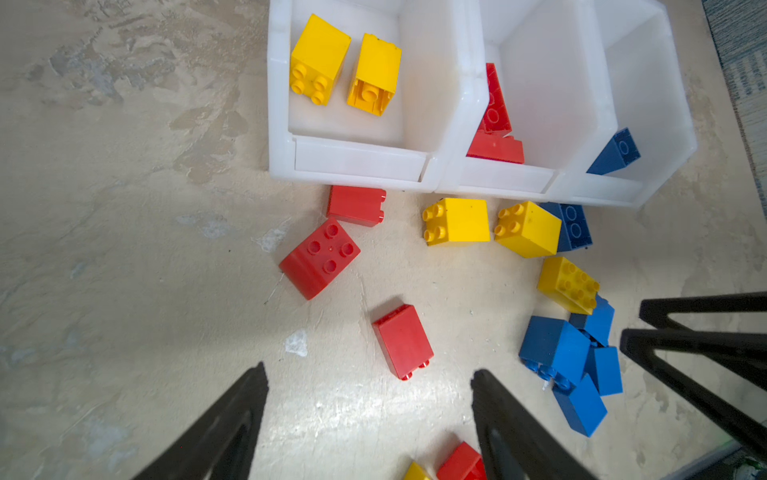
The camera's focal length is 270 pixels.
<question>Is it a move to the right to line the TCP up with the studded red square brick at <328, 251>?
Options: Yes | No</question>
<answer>No</answer>
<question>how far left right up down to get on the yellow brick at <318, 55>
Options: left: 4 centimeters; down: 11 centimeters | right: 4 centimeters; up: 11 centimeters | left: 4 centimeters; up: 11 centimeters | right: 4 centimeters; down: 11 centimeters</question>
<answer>left: 4 centimeters; up: 11 centimeters</answer>
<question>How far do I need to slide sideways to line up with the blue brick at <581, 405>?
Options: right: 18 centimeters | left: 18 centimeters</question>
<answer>right: 18 centimeters</answer>
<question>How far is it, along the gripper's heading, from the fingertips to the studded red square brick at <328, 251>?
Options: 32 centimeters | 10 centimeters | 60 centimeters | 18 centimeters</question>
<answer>10 centimeters</answer>
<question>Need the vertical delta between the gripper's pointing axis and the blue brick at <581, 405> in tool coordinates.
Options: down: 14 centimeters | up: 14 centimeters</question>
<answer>down: 14 centimeters</answer>
